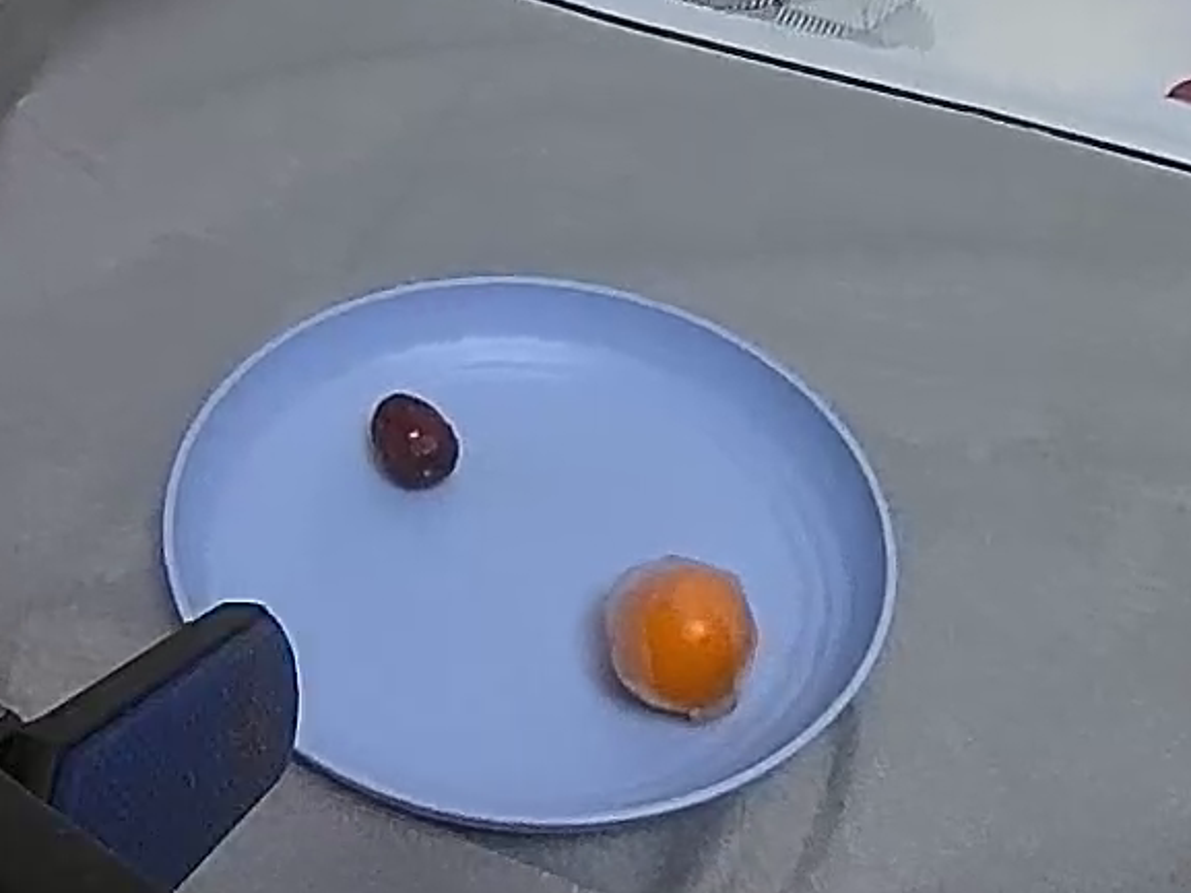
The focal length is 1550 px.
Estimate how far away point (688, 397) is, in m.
0.478
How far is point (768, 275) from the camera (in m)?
0.549
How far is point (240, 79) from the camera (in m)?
0.573
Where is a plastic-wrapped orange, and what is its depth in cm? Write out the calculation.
Position in the image: (680, 627)
Edge pixels: (605, 611), (750, 659)
Size in the image = √((750 − 605)² + (659 − 611)²) = 153 px
True size ≈ 3.9 cm
Depth = focal length × true size ÷ size in the image = 1550 × 3.9 ÷ 153 = 39.5 cm
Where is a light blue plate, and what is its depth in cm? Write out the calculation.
Position in the image: (622, 432)
Edge pixels: (166, 554), (892, 554)
Size in the image = 892 − 166 = 726 px
True size ≈ 19.8 cm
Depth = focal length × true size ÷ size in the image = 1550 × 19.8 ÷ 726 = 42.3 cm
